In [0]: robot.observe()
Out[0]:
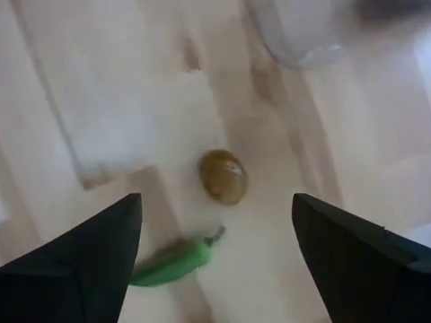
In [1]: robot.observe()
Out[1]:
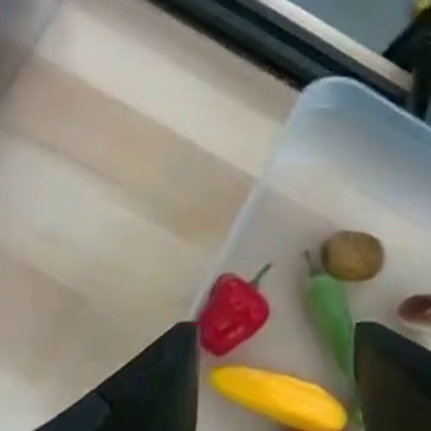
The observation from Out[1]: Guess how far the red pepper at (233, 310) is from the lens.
23.0 centimeters

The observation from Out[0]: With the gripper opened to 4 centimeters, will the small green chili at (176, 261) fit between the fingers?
yep

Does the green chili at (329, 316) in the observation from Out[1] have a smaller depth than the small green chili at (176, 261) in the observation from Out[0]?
nope

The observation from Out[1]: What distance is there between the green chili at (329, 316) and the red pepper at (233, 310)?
4.7 centimeters

